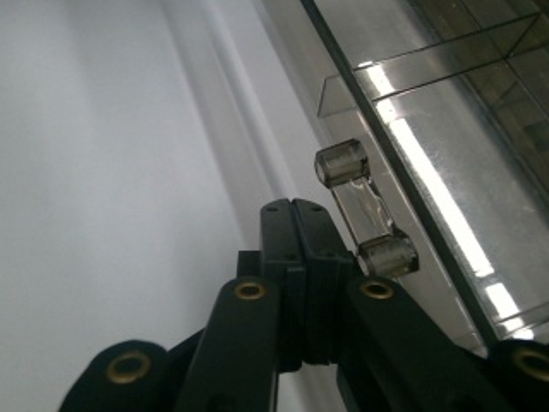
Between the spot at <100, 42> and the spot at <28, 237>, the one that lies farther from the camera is the spot at <100, 42>.
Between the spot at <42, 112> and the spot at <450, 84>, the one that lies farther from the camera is the spot at <450, 84>.
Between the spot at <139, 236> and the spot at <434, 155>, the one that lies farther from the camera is the spot at <434, 155>.
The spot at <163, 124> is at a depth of 0.143 m.
